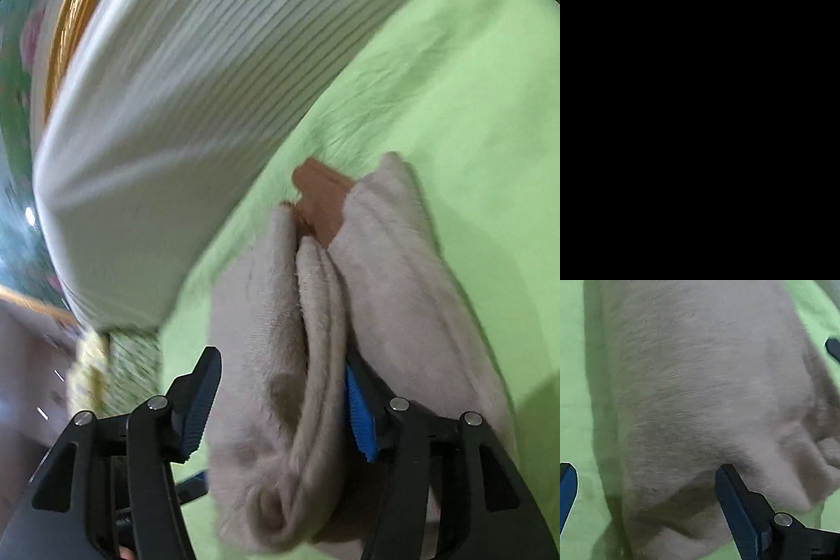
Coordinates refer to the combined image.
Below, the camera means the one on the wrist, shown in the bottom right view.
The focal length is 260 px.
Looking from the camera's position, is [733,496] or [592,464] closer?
[733,496]

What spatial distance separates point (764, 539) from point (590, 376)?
133 millimetres

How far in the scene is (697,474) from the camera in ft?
0.412

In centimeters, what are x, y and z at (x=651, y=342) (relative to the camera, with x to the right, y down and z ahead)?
(-2.4, -4.0, 12.6)

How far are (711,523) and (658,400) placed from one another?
7.1cm

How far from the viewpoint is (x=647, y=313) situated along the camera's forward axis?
0.128 m

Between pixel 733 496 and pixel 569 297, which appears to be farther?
pixel 569 297

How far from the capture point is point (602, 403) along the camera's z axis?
0.152 metres

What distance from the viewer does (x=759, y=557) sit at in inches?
2.81

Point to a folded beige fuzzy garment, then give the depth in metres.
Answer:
(693, 370), 0.125 metres

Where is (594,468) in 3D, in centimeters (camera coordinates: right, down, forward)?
(-6.0, 2.9, 14.1)

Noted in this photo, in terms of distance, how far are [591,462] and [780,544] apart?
11.3 cm

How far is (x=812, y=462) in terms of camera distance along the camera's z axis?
18.1 centimetres

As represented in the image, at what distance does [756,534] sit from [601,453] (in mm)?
104

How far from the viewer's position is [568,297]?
0.486ft

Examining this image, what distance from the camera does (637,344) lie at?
0.128m

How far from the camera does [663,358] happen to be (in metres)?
0.125
